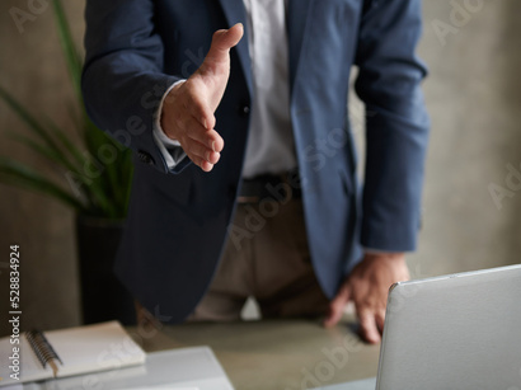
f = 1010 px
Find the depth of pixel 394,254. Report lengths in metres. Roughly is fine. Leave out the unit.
1.6

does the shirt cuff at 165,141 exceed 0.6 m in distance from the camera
Yes.

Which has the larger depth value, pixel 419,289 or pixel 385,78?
pixel 385,78

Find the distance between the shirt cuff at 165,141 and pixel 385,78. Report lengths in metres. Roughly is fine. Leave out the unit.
0.5

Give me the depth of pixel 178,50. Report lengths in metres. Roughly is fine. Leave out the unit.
1.5

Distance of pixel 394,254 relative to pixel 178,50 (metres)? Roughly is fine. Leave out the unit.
0.5

